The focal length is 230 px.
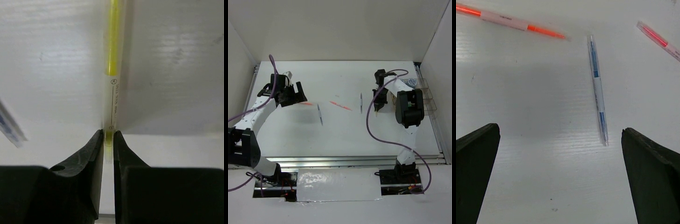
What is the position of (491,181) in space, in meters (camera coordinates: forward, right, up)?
(0.280, -0.094, -0.085)

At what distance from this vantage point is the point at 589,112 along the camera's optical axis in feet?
1.00

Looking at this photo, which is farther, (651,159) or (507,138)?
(507,138)

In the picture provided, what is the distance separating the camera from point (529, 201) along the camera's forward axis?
0.31 meters

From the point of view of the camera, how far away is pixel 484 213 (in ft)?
0.94

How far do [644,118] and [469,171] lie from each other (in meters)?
0.28

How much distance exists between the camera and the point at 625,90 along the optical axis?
1.031 ft

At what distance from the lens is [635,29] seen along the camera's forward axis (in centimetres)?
29.5

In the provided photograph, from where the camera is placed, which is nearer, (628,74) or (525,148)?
(525,148)

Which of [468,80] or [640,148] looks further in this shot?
[468,80]

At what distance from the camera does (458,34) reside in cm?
22.6

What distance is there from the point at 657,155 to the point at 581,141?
8.63 inches

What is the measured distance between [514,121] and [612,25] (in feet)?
0.56

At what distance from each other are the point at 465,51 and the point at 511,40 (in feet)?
0.16

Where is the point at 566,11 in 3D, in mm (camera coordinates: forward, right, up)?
(258, -1, 116)

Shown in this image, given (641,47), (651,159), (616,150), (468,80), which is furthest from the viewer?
(616,150)

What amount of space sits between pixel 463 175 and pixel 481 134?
2.7 centimetres

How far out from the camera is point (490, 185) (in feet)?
0.92

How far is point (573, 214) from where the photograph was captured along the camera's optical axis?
34.0cm

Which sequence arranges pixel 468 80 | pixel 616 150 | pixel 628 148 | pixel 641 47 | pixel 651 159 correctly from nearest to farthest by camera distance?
pixel 651 159, pixel 628 148, pixel 468 80, pixel 641 47, pixel 616 150

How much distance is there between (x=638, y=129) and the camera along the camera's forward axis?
342 mm

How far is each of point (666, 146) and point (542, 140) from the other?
0.21 meters

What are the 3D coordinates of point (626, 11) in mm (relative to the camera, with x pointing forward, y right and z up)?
(284, 75, 129)
